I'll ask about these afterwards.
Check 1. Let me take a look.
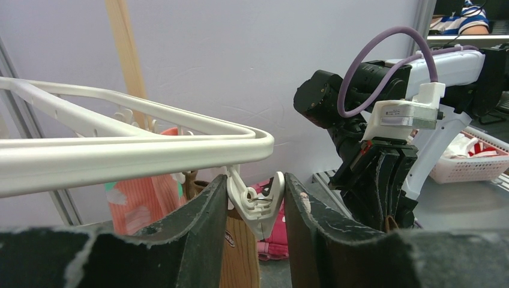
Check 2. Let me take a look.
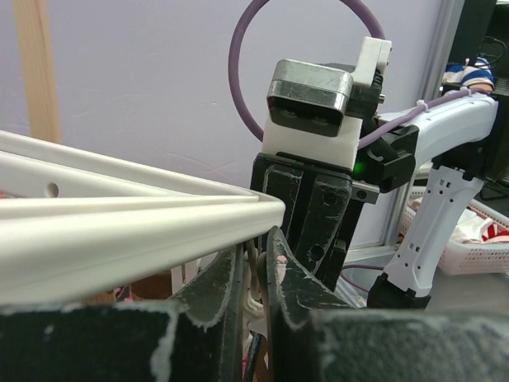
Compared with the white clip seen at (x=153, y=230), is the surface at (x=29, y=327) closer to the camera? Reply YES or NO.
YES.

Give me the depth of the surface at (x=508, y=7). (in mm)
3459

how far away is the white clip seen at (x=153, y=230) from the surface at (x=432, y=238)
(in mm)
520

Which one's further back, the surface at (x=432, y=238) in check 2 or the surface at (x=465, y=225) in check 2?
surface at (x=465, y=225) in check 2

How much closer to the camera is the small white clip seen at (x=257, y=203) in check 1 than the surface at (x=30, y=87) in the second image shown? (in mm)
207

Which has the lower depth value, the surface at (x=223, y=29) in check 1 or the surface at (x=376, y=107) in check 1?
surface at (x=376, y=107) in check 1

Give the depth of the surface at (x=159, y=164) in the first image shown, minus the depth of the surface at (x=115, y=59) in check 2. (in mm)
-455

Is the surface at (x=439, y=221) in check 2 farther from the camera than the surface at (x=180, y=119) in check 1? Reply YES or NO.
YES.

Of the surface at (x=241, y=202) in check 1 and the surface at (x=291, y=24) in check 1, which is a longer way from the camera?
surface at (x=291, y=24) in check 1

